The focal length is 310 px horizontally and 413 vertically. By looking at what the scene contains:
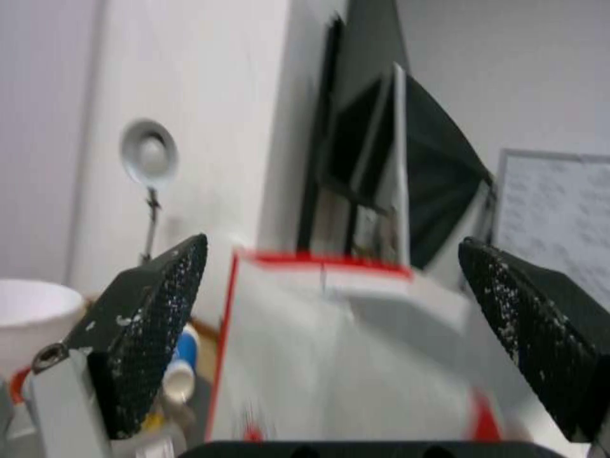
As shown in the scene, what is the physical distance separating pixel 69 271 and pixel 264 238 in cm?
88.0

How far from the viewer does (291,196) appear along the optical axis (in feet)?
3.281

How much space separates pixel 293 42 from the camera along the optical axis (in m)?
0.941

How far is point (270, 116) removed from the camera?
92.2 cm

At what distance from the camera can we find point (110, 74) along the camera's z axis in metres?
1.173

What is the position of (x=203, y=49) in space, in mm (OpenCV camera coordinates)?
(-340, -453, 1025)

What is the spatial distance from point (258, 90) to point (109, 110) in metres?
0.631

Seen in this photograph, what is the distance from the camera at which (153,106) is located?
3.564ft

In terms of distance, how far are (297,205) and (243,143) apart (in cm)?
23.2

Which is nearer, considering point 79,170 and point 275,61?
point 275,61

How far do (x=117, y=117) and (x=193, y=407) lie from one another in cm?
91.7

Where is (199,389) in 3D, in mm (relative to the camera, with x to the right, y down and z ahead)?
(-224, 249, 660)

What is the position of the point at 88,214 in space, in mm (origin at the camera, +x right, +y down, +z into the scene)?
(-827, -51, 1178)

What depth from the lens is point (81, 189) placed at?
121.0 cm

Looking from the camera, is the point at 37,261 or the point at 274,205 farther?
the point at 37,261

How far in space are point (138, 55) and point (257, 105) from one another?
533 millimetres

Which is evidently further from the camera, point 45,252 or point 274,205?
point 45,252

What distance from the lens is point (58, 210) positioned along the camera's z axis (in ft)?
3.904

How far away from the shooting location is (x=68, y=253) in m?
1.236

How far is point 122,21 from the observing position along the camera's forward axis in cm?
116.7

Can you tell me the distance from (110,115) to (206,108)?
438 mm
